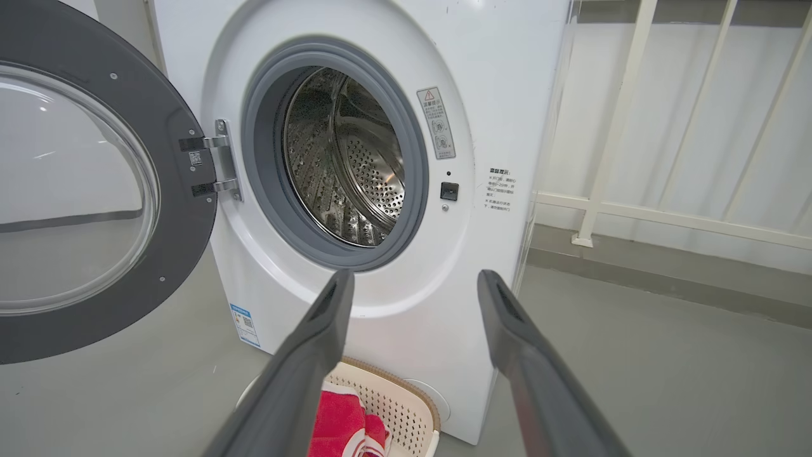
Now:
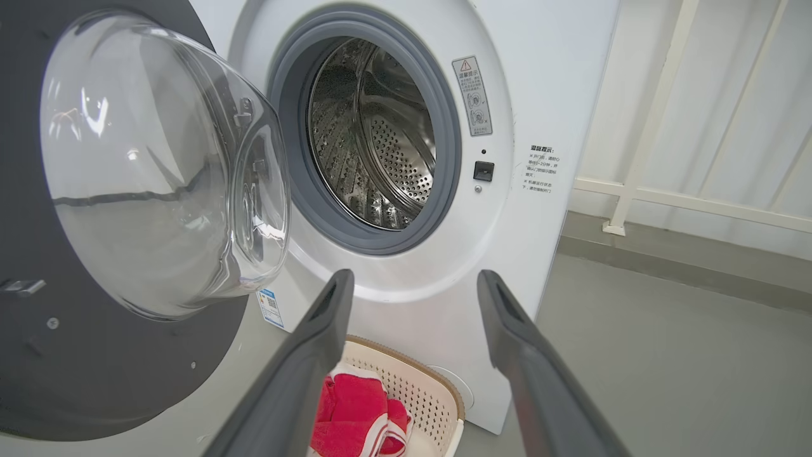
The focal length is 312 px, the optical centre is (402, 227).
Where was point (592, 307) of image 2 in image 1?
[563, 316]
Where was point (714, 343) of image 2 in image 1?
[678, 347]
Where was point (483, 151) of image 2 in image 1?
[448, 173]
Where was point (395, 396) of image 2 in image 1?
[373, 411]
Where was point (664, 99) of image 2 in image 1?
[622, 119]
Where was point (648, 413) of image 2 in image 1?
[617, 417]
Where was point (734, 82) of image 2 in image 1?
[686, 103]
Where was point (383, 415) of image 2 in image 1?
[360, 430]
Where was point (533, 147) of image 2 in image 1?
[491, 170]
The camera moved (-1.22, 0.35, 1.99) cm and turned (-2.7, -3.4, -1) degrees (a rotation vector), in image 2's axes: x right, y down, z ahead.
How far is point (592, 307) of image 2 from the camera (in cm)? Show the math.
Match in image 1: (563, 316)
Lens distortion: small
With the camera's turn undone = (563, 316) rotated by (2.7, 3.4, 1) degrees = (583, 306)
Disparity in x = 583 - 592 = -9 px, too small to triangulate
Estimated depth: about 81.3 cm
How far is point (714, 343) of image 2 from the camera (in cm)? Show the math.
Match in image 1: (678, 347)
Lens distortion: too large to triangulate
Estimated depth: about 70.0 cm
